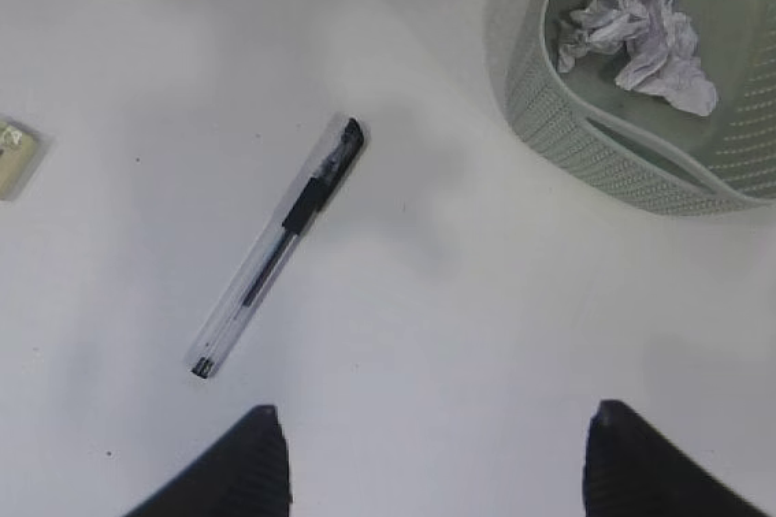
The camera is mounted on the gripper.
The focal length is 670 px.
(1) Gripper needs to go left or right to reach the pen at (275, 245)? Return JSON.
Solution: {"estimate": "left"}
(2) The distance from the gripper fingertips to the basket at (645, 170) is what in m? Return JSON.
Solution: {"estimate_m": 0.225}
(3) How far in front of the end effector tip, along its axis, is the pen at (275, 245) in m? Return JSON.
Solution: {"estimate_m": 0.219}
